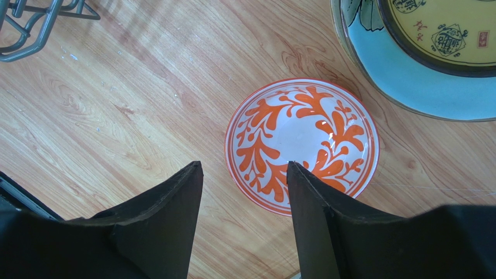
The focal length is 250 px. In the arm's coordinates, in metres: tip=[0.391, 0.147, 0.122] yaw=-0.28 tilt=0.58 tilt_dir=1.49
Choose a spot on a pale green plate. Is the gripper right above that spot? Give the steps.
Pale green plate: at (401, 93)
Spot straight below the gripper: (256, 130)
Gap right in the image ~ 0.110 m
Gap up in the image ~ 0.037 m
Image right, in the arm's axes = (cos(yaw), sin(yaw)) = (cos(-0.28), sin(-0.28)) = (0.961, -0.276)
Image up, in the arm's axes = (-sin(yaw), cos(yaw)) = (0.276, 0.961)
Move = gap right * image right + gap up * image up = 0.110 * (0.961, -0.276) + 0.037 * (0.276, 0.961) = (0.116, 0.005) m
Target = tip + move = (0.391, 0.147) + (0.116, 0.005) = (0.507, 0.152) m
Length of the move = sqrt(0.116**2 + 0.005**2) = 0.116 m
Lined up (within 0.02 m)? 0.116 >= 0.02, so no
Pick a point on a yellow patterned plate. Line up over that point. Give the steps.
Yellow patterned plate: at (448, 28)
Spot straight below the gripper: (256, 130)
Gap right in the image ~ 0.135 m
Gap up in the image ~ 0.081 m
Image right, in the arm's axes = (cos(yaw), sin(yaw)) = (cos(-0.28), sin(-0.28)) = (0.961, -0.276)
Image up, in the arm's axes = (-sin(yaw), cos(yaw)) = (0.276, 0.961)
Move = gap right * image right + gap up * image up = 0.135 * (0.961, -0.276) + 0.081 * (0.276, 0.961) = (0.152, 0.041) m
Target = tip + move = (0.391, 0.147) + (0.152, 0.041) = (0.543, 0.188) m
Length of the move = sqrt(0.152**2 + 0.041**2) = 0.157 m
Lined up before the move (within 0.02 m)? 0.157 >= 0.02, so no
